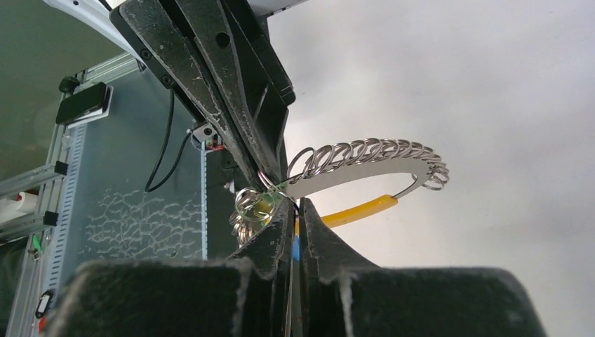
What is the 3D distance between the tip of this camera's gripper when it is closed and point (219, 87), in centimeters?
7.4

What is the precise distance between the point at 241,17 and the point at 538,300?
1.381ft

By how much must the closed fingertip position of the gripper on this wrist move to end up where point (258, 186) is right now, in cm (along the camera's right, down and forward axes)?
(-1.9, -0.8, 0.3)

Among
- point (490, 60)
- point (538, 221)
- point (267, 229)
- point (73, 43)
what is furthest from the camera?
point (73, 43)

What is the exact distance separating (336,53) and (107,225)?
56.2 centimetres

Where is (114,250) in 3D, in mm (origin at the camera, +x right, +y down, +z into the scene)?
(-354, 155, 570)

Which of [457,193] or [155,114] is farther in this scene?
[155,114]

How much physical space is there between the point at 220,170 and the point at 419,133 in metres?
0.344

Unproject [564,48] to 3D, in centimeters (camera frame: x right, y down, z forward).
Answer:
(37.7, -17.1, 42.7)

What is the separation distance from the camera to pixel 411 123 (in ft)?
1.520

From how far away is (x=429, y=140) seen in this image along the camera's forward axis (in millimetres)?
445

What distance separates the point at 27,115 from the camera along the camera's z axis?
90.2 centimetres

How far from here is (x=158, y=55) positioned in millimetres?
163

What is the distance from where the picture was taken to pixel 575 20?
1.429ft

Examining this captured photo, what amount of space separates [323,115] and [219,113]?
0.381m

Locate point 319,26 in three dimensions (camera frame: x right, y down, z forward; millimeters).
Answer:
(39, -285, 602)

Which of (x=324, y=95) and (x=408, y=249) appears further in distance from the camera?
(x=324, y=95)

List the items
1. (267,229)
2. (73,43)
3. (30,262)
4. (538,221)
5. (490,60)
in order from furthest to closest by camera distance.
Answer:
1. (73,43)
2. (30,262)
3. (490,60)
4. (538,221)
5. (267,229)

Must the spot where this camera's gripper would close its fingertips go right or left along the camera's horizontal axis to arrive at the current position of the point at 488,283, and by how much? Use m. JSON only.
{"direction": "right", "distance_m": 0.022}

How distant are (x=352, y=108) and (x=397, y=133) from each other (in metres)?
0.088

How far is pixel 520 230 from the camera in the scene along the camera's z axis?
368mm

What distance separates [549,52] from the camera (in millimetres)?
432

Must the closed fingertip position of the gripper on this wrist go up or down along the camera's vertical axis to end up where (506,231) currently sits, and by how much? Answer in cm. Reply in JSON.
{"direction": "down", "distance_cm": 6.1}

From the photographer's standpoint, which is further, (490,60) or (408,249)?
(490,60)

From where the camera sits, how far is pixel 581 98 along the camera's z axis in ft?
1.303

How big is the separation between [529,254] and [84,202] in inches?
31.28

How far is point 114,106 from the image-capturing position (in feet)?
2.401
